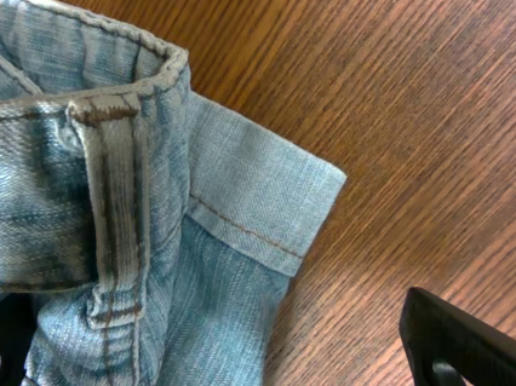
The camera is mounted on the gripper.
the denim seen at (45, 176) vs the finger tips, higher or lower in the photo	higher
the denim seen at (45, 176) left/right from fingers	3.0 cm left
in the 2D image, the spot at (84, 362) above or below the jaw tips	below
